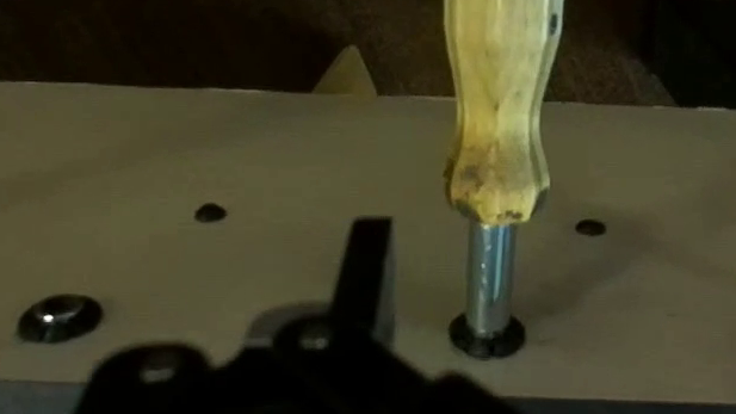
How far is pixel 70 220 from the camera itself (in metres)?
0.389

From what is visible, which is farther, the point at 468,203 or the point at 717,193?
the point at 717,193

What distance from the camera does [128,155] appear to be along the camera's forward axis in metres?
0.455

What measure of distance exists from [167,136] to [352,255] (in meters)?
0.356

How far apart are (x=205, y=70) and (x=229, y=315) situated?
866mm

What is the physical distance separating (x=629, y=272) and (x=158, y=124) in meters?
0.273

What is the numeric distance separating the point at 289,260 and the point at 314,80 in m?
0.803

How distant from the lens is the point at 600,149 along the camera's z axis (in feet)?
1.534

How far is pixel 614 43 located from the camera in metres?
1.088

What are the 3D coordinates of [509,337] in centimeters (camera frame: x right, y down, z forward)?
(5.0, 4.5, 30.5)

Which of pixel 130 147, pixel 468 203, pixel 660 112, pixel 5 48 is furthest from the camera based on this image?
pixel 5 48

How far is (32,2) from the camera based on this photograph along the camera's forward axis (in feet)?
3.713

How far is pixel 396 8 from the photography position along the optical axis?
1.092 metres

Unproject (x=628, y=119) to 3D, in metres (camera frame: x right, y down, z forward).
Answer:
(0.156, -0.052, 0.509)

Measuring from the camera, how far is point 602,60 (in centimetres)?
109.9

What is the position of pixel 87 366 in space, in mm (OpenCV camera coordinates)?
(-89, 51, 296)

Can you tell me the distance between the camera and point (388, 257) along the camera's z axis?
0.470 feet

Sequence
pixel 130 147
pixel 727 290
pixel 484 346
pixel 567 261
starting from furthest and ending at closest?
pixel 130 147 > pixel 567 261 > pixel 727 290 > pixel 484 346

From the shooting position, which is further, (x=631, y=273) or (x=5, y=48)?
(x=5, y=48)

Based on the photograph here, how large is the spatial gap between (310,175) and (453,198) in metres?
0.165

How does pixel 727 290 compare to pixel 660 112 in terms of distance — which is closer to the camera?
pixel 727 290

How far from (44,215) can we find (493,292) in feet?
0.675

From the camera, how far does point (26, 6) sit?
1.134m
